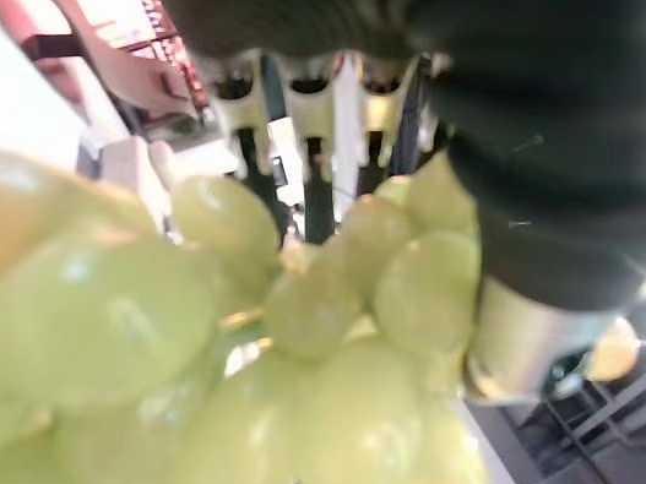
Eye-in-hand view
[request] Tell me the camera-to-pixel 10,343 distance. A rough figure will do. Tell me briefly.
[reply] From the viewpoint of this photo, pixel 10,343 is 8 cm away.
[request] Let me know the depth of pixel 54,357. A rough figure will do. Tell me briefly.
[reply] In camera coordinates, pixel 54,357 has a depth of 9 cm.
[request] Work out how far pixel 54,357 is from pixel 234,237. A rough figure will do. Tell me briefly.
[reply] The Euclidean distance from pixel 54,357 to pixel 234,237 measures 5 cm.
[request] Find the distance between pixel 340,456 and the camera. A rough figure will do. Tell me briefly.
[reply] Looking through the camera, pixel 340,456 is about 7 cm away.
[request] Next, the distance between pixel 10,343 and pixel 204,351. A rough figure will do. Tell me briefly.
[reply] The vector from pixel 10,343 to pixel 204,351 has a length of 4 cm.
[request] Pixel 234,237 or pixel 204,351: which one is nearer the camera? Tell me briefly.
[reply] From the camera's viewpoint, the closer of pixel 234,237 and pixel 204,351 is pixel 204,351.
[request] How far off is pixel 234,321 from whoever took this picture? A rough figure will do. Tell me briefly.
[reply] The distance from the camera to pixel 234,321 is 9 cm.
